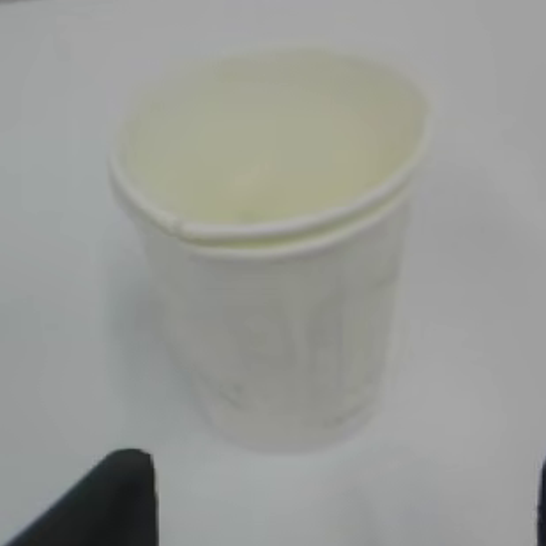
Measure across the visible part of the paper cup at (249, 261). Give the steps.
Real size ≈ 10.0 cm
Edge pixels: (221, 431), (285, 51)
Size in the image = sqrt((285 - 221)^2 + (431 - 51)^2) = 385 px
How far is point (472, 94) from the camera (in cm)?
36.6
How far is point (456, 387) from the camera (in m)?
0.25
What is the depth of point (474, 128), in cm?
34.8
